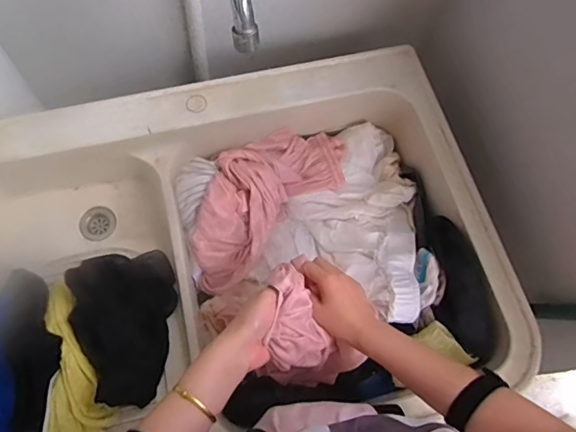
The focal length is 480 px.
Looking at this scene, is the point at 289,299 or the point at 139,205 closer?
the point at 289,299

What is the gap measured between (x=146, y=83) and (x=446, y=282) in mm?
661

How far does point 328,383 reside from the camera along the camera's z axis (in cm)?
72.4

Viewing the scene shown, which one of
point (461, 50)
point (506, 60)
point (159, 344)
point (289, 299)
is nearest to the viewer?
point (289, 299)

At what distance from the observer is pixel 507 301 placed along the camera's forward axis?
712 mm

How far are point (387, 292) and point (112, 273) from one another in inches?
16.56

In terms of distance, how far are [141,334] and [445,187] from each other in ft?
1.725

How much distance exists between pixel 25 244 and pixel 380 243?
1.888 ft

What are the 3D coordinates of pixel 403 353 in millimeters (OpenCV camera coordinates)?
(131, 157, 562)

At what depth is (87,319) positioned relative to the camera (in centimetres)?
65.7

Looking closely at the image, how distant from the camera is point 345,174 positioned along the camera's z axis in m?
0.856

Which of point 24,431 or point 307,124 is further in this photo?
point 307,124

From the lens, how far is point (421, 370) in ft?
1.797

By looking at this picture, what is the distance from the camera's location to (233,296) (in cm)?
79.4

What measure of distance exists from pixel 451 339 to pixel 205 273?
1.303ft

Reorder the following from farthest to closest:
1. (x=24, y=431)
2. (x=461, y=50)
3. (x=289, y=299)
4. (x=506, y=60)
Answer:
1. (x=461, y=50)
2. (x=506, y=60)
3. (x=24, y=431)
4. (x=289, y=299)

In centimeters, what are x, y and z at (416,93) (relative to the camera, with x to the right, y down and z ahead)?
(21.9, -20.9, 82.2)

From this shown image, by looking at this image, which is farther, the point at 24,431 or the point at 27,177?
the point at 27,177

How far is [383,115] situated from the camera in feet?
2.869

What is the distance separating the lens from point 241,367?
0.505 m

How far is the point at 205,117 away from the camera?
0.777 metres

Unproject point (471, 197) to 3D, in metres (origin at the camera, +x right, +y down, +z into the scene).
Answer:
(0.285, -0.029, 0.766)

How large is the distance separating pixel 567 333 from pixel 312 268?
1.273ft
